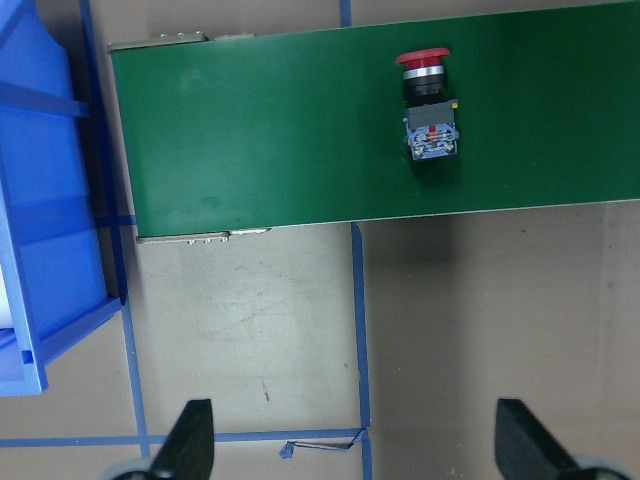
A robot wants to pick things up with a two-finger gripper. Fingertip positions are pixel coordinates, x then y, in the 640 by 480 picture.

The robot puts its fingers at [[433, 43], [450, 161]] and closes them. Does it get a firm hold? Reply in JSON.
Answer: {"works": true}

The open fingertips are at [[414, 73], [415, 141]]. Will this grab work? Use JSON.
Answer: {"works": false, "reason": "too_narrow"}

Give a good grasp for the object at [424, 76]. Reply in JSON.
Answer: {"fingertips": [[379, 123], [480, 110]]}

